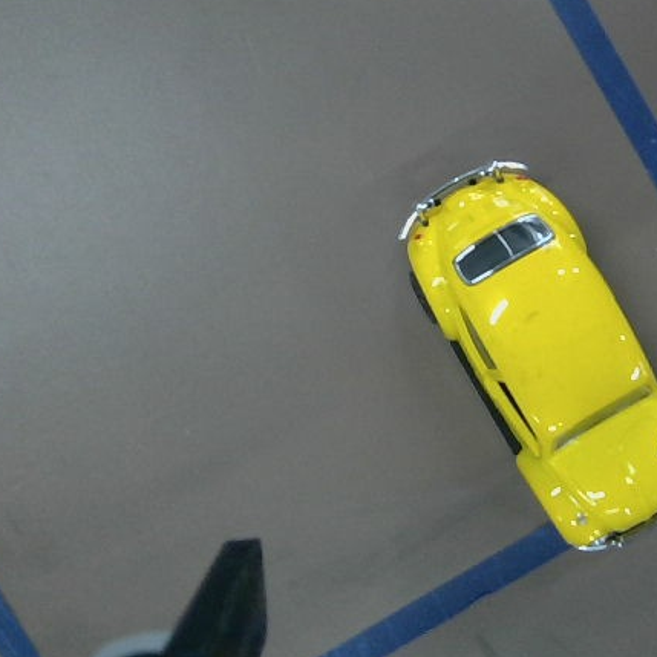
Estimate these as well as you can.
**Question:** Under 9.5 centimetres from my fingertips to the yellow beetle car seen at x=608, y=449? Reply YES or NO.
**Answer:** YES

